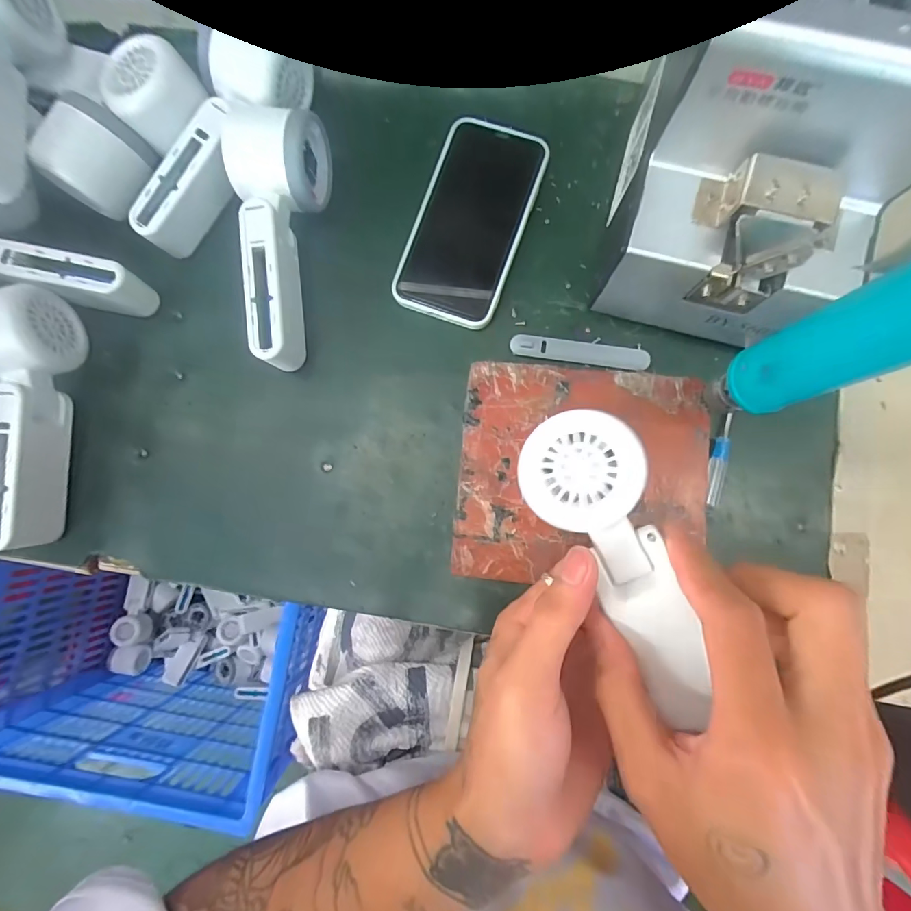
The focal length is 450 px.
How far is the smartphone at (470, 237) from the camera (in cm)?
31.4
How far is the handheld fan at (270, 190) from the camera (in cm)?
29.7
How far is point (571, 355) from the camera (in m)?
0.307
